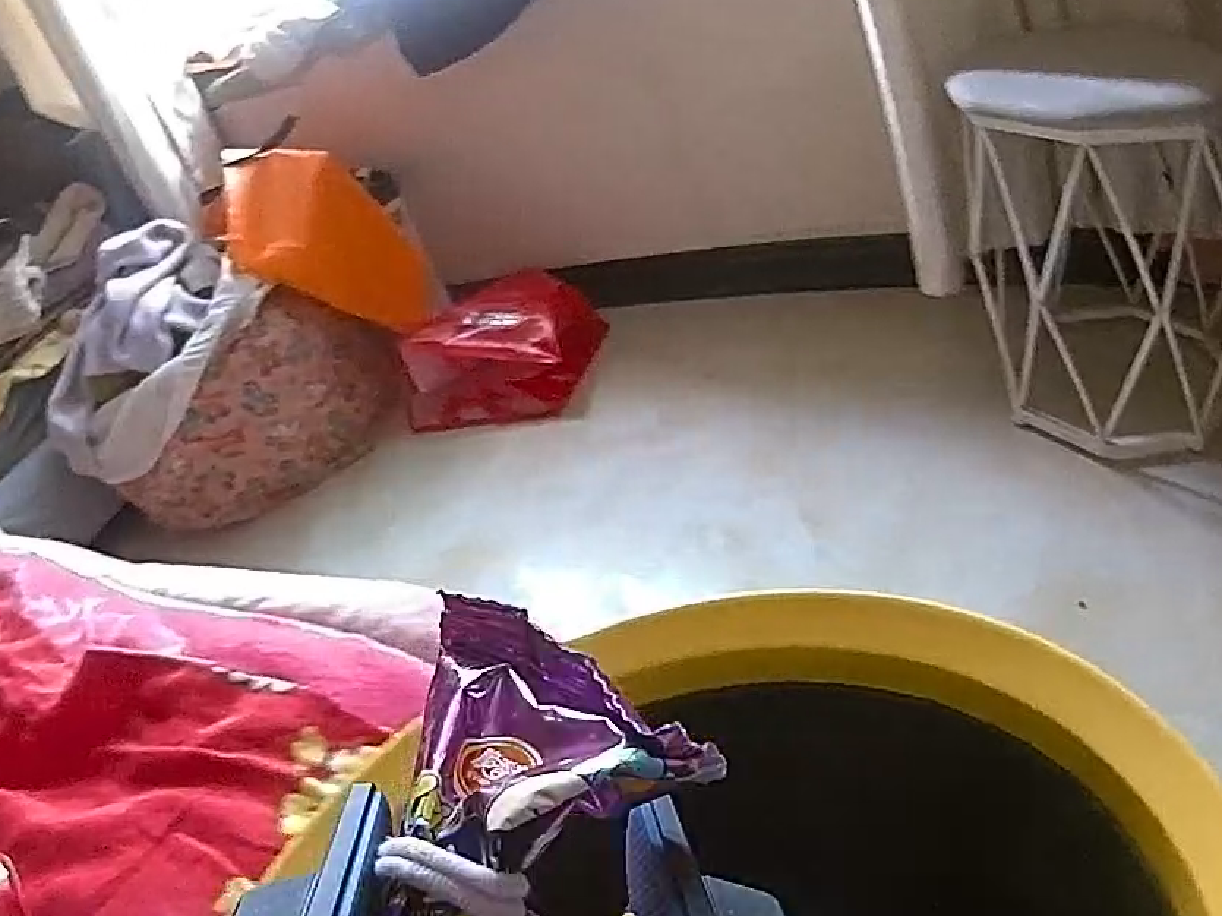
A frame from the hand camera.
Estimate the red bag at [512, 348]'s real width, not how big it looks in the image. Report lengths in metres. 0.36m
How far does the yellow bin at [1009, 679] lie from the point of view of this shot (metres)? 0.21m
